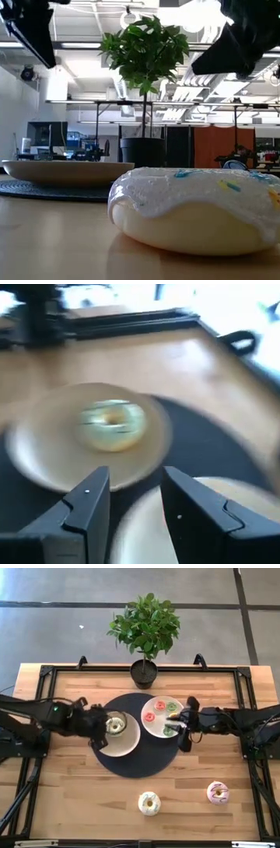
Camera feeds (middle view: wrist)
If we only count the gripper's forward direction, how far is the plate @ (43, 459) from the fingertips?
20.4cm

Should the hand be moved left or right to match up with the plate @ (43, 459)?
left

